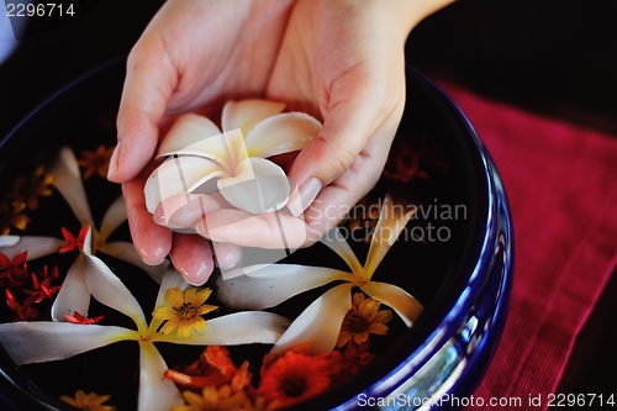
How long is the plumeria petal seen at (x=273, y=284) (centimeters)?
5.3 cm

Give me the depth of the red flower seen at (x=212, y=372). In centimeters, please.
33.9 cm

